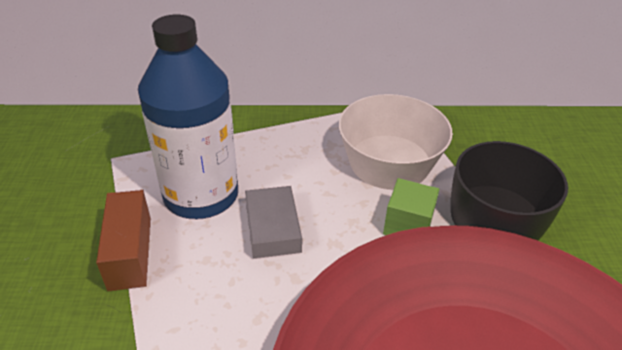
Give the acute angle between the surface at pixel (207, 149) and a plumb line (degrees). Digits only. 0
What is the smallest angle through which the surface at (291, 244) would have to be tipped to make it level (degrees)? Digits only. 89
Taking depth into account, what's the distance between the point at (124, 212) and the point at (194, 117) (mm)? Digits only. 96
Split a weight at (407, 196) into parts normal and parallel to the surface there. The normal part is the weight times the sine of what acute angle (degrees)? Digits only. 90
